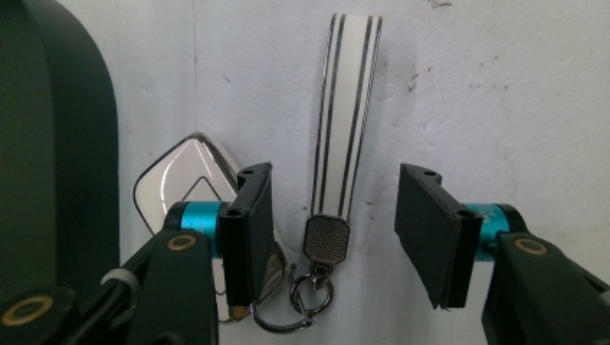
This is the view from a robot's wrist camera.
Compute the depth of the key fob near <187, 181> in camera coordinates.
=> 0.115 metres.
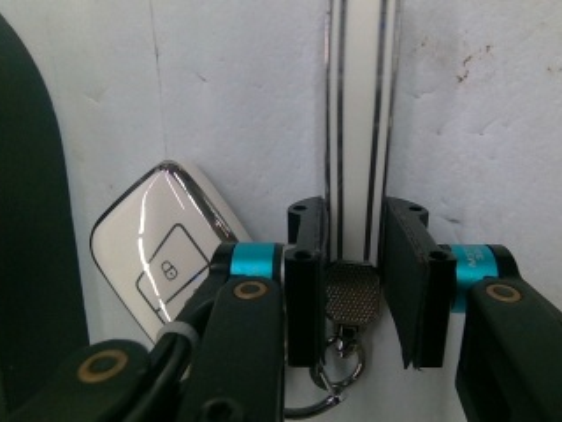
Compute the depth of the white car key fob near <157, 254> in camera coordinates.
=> 0.108 metres.
